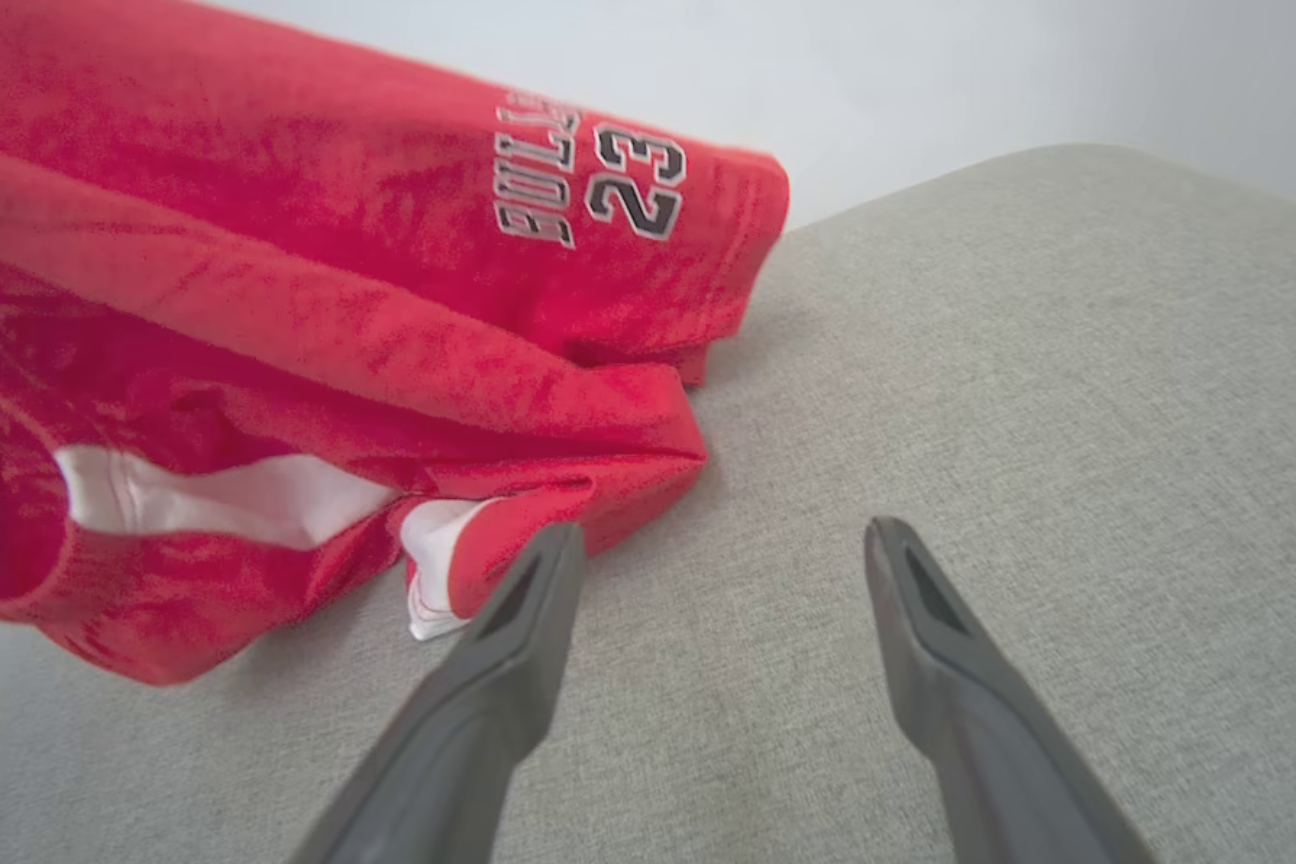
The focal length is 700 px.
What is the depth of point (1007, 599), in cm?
19.5
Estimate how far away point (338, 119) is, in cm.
19.4
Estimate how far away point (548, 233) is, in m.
0.234
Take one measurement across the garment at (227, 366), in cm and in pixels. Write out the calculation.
Real size ≈ 19.5 cm
Edges: (143, 682), (316, 36)
Apparent size = √((316 − 143)² + (682 − 36)²) = 669 px
